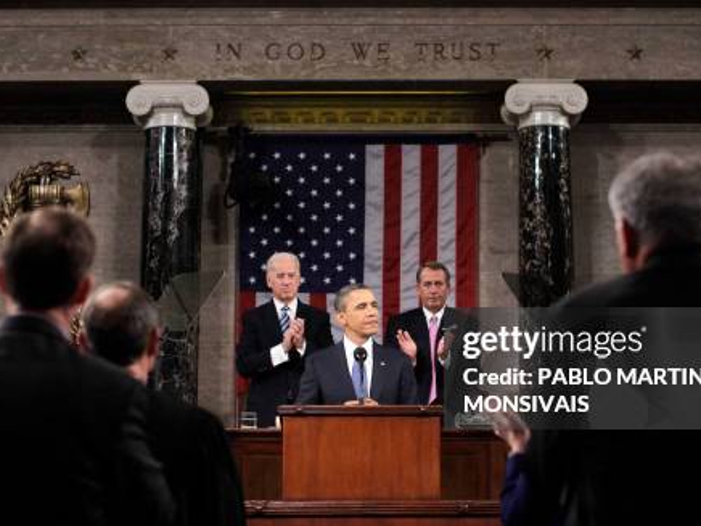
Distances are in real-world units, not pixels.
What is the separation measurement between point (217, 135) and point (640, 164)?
9.56 meters

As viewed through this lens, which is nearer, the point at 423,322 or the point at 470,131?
the point at 423,322

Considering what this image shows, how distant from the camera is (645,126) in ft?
40.1

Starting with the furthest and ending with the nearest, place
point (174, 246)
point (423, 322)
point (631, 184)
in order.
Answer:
point (174, 246), point (423, 322), point (631, 184)

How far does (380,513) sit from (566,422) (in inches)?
111

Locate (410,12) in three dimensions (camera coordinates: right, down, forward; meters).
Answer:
(0.51, -2.14, 11.40)

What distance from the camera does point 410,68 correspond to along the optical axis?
37.3 ft

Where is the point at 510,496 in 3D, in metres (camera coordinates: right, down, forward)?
(0.34, 0.50, 2.88)

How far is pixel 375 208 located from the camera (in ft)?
39.2

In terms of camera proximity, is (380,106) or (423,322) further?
(380,106)

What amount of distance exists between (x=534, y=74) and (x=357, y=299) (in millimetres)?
4514

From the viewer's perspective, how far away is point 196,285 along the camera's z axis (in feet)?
36.8

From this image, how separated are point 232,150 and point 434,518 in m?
7.16

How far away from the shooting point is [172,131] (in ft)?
36.9

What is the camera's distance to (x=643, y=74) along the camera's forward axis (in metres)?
11.3

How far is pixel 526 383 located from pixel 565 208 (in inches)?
279

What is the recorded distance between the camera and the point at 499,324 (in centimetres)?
1134

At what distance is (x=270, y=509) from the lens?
5.49 metres

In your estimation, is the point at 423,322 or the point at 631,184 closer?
the point at 631,184

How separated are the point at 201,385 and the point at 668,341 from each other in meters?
9.41

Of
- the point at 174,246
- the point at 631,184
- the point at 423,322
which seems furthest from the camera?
the point at 174,246

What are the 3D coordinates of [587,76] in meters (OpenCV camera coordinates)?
(2.00, -1.57, 11.27)

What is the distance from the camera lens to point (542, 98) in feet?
36.6
